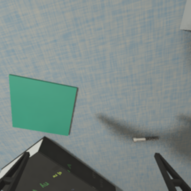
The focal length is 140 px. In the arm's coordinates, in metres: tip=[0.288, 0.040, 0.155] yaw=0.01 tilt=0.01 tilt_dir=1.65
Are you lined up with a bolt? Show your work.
Bolt: at (144, 138)
Spot straight below the gripper: (91, 97)
Gap right in the picture ≈ 0.086 m
Gap up in the picture ≈ -0.073 m
Picture right, in the arm's axes = (cos(yaw), sin(yaw)) = (cos(0.01), sin(0.01)) = (1.000, 0.010)
Picture up, in the arm's axes = (-sin(yaw), cos(yaw)) = (-0.010, 1.000)
Move = gap right * picture right + gap up * picture up = 0.086 * (1.000, 0.010) + (-0.073) * (-0.010, 1.000) = (0.087, -0.072) m
New position = tip + move = (0.288, 0.040) + (0.087, -0.072) = (0.375, -0.032) m
Length of the move = sqrt(0.087^2 + (-0.072)^2) = 0.113 m
Lined up (within 0.02 m)? 0.113 >= 0.02, so no
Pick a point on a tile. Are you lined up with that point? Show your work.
Tile: at (41, 105)
Spot straight below the gripper: (91, 97)
Gap right in the picture ≈ -0.073 m
Gap up in the picture ≈ -0.010 m
Picture right, in the arm's axes = (cos(yaw), sin(yaw)) = (cos(0.01), sin(0.01)) = (1.000, 0.010)
Picture up, in the arm's axes = (-sin(yaw), cos(yaw)) = (-0.010, 1.000)
Move = gap right * picture right + gap up * picture up = -0.073 * (1.000, 0.010) + (-0.010) * (-0.010, 1.000) = (-0.073, -0.011) m
New position = tip + move = (0.288, 0.040) + (-0.073, -0.011) = (0.215, 0.029) m
Length of the move = sqrt((-0.073)^2 + (-0.011)^2) = 0.074 m
Lined up (within 0.02 m)? 0.074 >= 0.02, so no
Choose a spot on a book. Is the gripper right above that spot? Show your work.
Book: at (55, 171)
Spot straight below the gripper: (91, 97)
Gap right in the picture ≈ -0.060 m
Gap up in the picture ≈ -0.122 m
Picture right, in the arm's axes = (cos(yaw), sin(yaw)) = (cos(0.01), sin(0.01)) = (1.000, 0.010)
Picture up, in the arm's axes = (-sin(yaw), cos(yaw)) = (-0.010, 1.000)
Move = gap right * picture right + gap up * picture up = -0.060 * (1.000, 0.010) + (-0.122) * (-0.010, 1.000) = (-0.059, -0.123) m
New position = tip + move = (0.288, 0.040) + (-0.059, -0.123) = (0.229, -0.083) m
Length of the move = sqrt((-0.059)^2 + (-0.123)^2) = 0.136 m
Lined up (within 0.02 m)? 0.136 >= 0.02, so no
